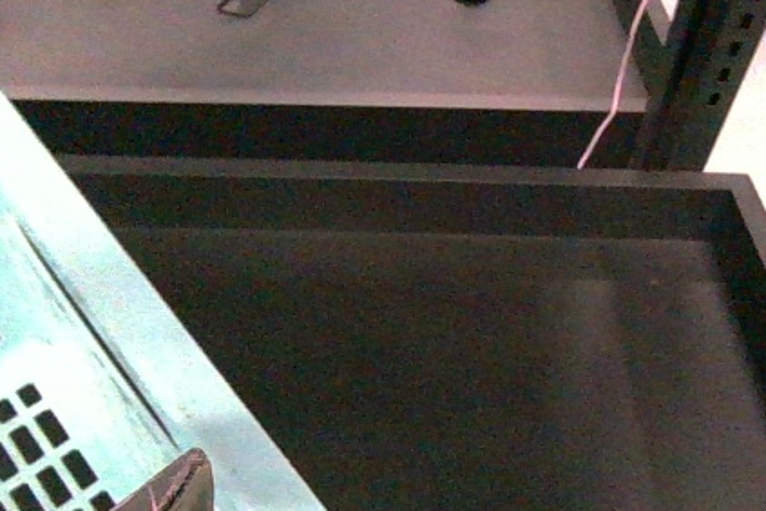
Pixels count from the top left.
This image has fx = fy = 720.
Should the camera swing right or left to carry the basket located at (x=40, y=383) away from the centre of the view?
Right
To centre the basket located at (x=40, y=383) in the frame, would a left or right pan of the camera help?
Left
